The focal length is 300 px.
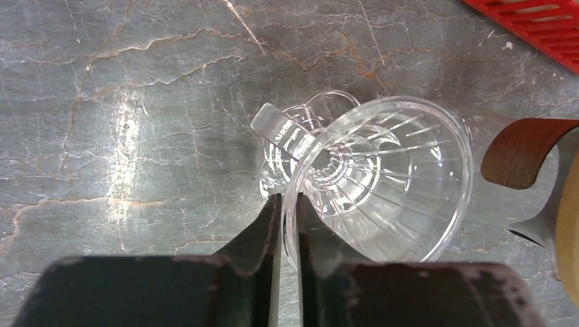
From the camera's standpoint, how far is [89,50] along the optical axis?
0.553 feet

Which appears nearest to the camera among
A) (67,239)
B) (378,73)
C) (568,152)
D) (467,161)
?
(568,152)

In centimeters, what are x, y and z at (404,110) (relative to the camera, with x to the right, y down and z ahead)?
(5.8, -2.6, 15.1)

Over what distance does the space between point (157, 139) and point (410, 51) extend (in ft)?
0.622

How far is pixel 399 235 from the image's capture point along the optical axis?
17.6 cm

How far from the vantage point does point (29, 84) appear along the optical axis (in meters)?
0.164

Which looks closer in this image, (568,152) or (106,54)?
(568,152)

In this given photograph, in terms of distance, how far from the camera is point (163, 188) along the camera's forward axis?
195 mm

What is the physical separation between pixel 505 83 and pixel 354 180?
0.178m

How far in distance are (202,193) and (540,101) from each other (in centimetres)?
31.0

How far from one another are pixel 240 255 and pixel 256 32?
6.18 inches

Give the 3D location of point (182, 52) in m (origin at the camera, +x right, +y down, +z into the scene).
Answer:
(-0.064, -0.067, 0.182)

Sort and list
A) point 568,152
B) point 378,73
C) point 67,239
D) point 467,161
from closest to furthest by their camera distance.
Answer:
1. point 568,152
2. point 467,161
3. point 67,239
4. point 378,73

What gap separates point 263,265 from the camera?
0.067 meters

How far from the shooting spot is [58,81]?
16.7 centimetres

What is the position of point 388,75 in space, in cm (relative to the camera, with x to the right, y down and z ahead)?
(7.4, -6.6, 22.4)

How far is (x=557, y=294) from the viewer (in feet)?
1.128

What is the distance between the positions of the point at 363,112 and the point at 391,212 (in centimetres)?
7.0

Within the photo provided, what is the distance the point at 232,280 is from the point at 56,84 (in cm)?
19.1

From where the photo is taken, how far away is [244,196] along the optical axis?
21.2 cm

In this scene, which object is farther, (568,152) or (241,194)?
(241,194)

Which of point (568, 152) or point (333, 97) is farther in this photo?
point (333, 97)

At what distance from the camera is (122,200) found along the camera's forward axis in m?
0.189
